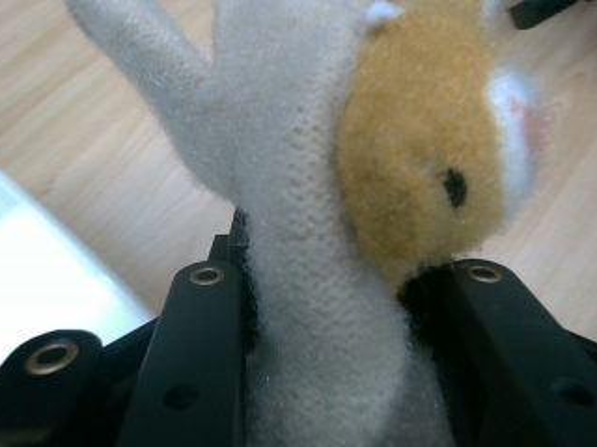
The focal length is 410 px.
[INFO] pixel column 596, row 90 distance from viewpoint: 0.324 meters.
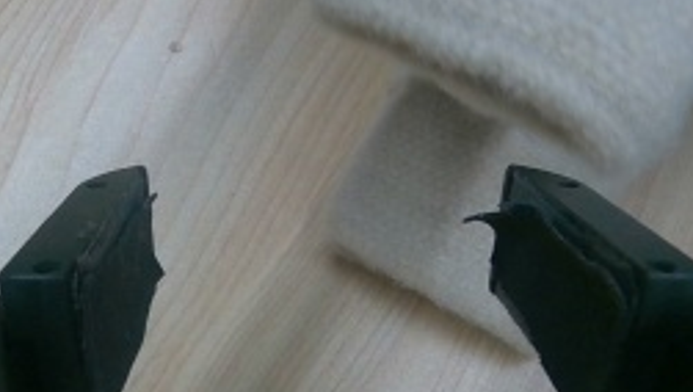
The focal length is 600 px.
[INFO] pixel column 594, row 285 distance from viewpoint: 0.082 meters.
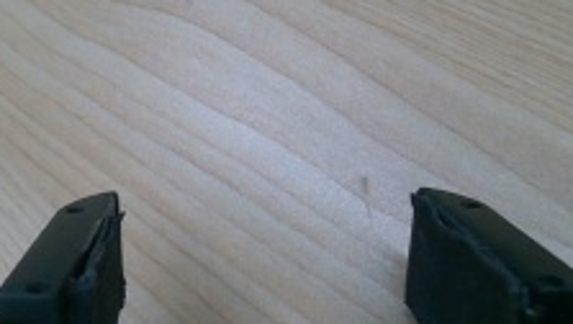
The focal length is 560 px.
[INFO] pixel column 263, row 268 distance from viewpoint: 0.118 meters.
